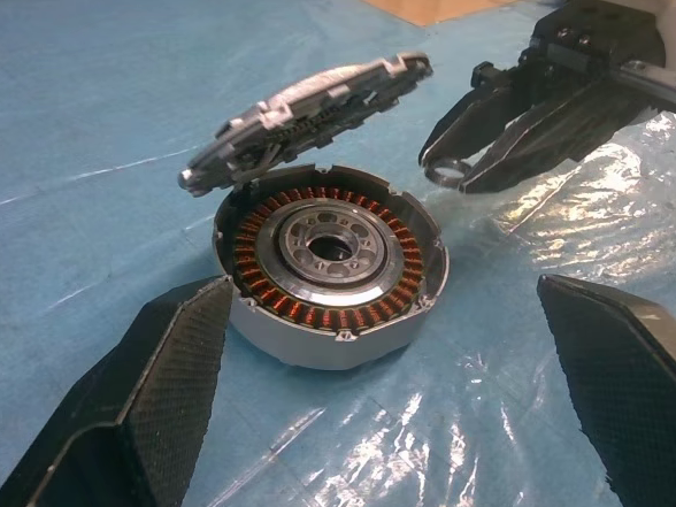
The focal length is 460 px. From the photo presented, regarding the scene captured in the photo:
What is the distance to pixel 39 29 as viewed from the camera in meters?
0.34

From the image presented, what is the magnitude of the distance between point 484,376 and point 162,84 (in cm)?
27.8

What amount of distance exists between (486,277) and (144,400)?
7.97 inches

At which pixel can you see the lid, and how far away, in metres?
(307, 118), 0.144 metres

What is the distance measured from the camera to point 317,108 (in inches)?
5.38

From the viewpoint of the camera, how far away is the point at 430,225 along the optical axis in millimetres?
187

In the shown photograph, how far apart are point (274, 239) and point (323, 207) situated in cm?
2.8

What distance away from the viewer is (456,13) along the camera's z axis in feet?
1.74

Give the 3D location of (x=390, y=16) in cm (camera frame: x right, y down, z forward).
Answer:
(5.7, -25.6, 48.3)

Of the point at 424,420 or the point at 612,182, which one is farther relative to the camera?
the point at 612,182

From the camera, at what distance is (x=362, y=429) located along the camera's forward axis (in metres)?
0.17

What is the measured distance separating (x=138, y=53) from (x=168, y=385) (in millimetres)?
339

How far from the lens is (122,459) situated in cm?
6.0

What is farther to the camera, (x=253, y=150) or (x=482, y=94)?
(x=482, y=94)

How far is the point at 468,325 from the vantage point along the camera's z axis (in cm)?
21.4

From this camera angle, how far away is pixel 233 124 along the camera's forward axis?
0.13 metres

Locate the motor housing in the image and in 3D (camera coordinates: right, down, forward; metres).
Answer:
[331,263], at (-0.002, 0.004, 0.174)

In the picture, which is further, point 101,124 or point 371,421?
point 101,124

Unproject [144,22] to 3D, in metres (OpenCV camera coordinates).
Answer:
(-0.164, -0.196, 0.375)
